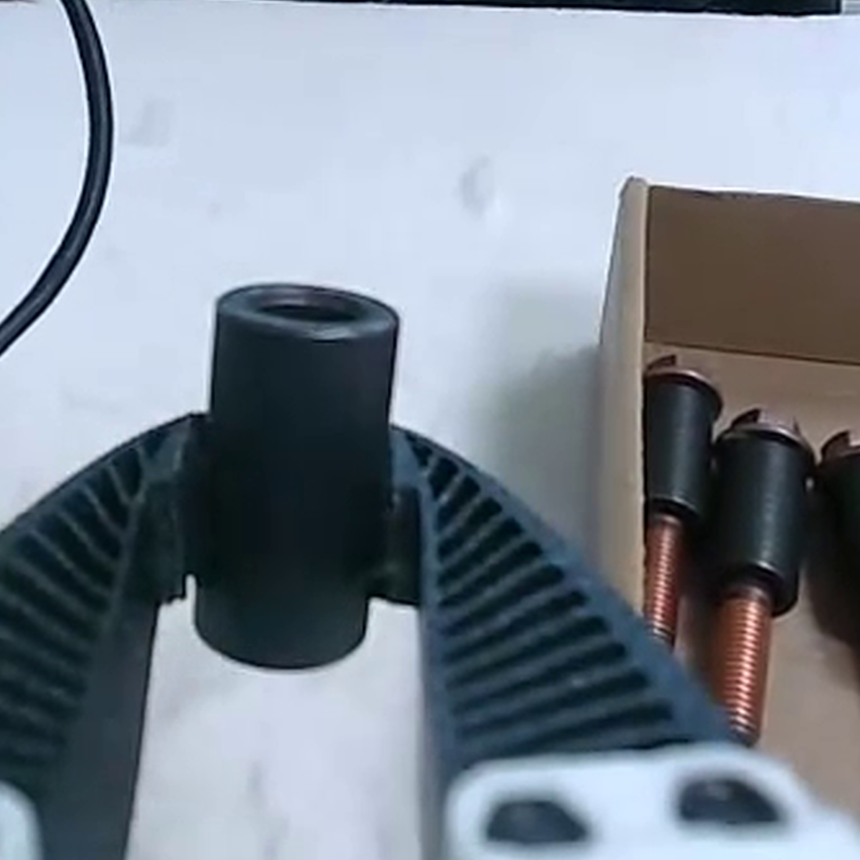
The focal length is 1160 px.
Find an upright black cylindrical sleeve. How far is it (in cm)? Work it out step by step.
Location: (299, 395)
Edges: (202, 471), (392, 484)
Span in pixels = √((392 - 202)² + (484 - 471)²) = 190 px
True span ≈ 2.1 cm
Distance = focal length · true span / span in pixels = 1160 · 2.1 / 190 = 12.8 cm
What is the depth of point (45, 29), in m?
0.440
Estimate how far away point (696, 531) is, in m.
0.238
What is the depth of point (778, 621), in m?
0.229
